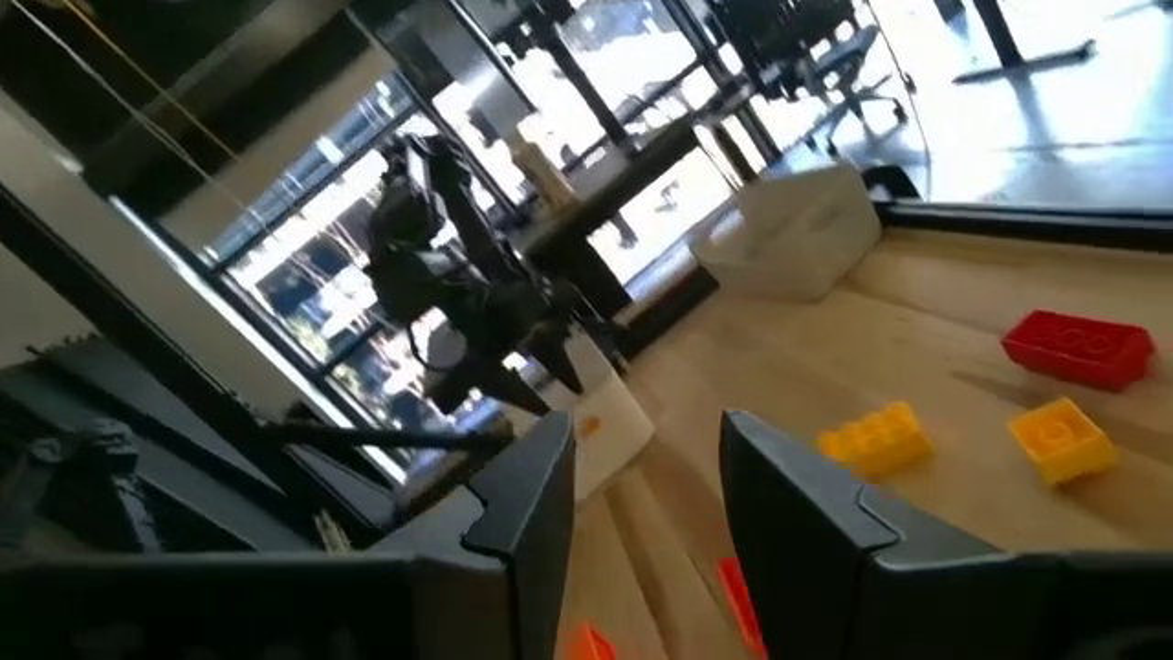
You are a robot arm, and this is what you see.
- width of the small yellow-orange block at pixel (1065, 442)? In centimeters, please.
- 3.6 centimeters
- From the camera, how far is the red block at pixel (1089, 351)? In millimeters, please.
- 327 millimeters
